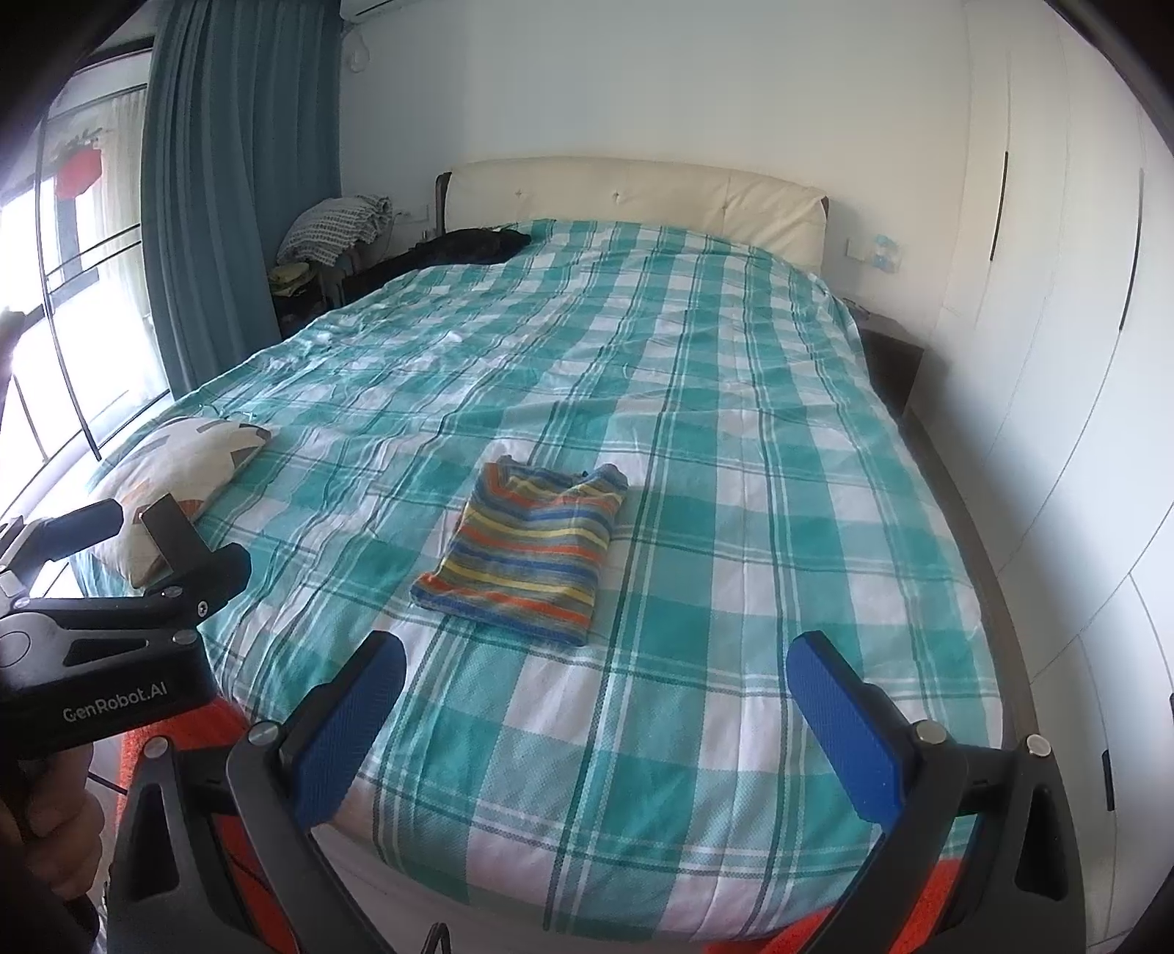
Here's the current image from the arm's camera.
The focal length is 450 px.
Would tapping the cream headboard near (780, 216) from the left move it closer to the middle of the image?

no

Starting from the middle of the photo, should the arm slide left or right to touch the cream headboard near (780, 216)?

right

